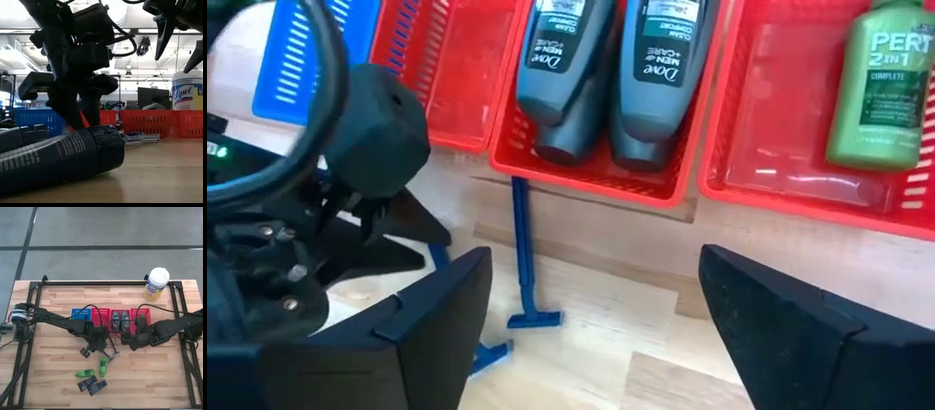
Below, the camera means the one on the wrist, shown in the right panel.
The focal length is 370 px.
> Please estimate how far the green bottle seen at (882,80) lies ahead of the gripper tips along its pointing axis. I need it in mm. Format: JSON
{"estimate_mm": 108}
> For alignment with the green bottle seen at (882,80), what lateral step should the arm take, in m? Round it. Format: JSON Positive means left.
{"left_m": -0.15}
